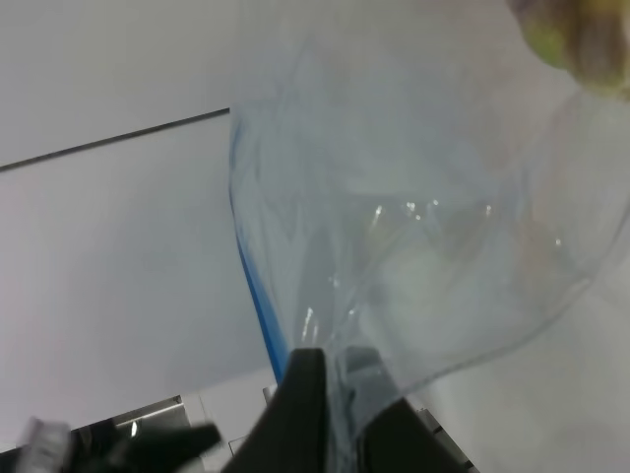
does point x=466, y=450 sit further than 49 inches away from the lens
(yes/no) No
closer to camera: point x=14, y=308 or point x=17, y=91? Point x=17, y=91
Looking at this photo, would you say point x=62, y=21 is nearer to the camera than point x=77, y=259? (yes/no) Yes
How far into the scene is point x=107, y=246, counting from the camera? 22.1 inches
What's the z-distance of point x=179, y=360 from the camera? 25.0 inches
